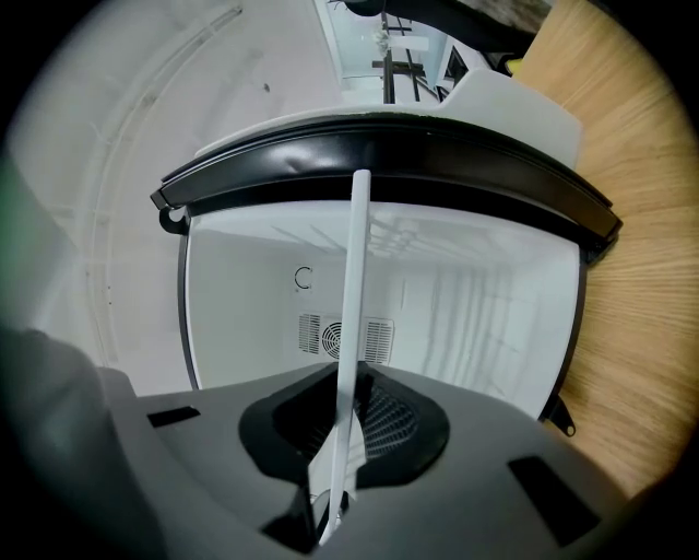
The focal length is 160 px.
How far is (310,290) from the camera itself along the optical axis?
32.9cm

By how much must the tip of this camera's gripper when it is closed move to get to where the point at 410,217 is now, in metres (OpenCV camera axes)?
(0.051, -0.099, 0.008)

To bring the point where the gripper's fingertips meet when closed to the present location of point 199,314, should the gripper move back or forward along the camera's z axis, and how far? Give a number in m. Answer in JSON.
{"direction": "forward", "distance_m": 0.049}

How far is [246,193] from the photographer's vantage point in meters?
0.111

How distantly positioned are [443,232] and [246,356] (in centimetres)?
31.6

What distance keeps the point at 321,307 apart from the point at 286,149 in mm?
282

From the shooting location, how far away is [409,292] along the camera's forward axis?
299 millimetres

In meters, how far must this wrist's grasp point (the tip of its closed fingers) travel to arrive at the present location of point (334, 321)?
0.216

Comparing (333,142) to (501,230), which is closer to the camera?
(333,142)

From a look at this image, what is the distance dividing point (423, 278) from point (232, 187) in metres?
0.304

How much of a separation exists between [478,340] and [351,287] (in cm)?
28.9

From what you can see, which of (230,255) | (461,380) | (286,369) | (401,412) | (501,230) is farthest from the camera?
(286,369)

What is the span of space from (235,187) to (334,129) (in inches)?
3.21

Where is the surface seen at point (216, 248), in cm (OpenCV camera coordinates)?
(-16.6, -3.8, 16.9)

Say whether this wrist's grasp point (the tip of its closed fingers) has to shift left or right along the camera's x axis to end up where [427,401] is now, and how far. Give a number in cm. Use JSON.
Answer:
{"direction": "right", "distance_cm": 4.0}

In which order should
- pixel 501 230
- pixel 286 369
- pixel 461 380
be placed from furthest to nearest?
1. pixel 286 369
2. pixel 461 380
3. pixel 501 230

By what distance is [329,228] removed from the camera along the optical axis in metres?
0.144

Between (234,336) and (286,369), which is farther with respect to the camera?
(286,369)

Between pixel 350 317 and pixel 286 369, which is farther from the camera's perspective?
pixel 286 369

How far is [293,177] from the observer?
9.1 centimetres

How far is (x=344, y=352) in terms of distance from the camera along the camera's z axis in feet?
0.273

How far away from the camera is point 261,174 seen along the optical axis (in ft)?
0.293

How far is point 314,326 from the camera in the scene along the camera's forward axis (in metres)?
0.330

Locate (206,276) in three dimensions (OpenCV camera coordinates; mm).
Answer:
(-173, -4, 161)

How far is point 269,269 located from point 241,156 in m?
0.213

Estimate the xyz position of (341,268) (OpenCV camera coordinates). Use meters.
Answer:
(-0.018, -0.021, 0.315)

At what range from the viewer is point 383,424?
6.8 cm
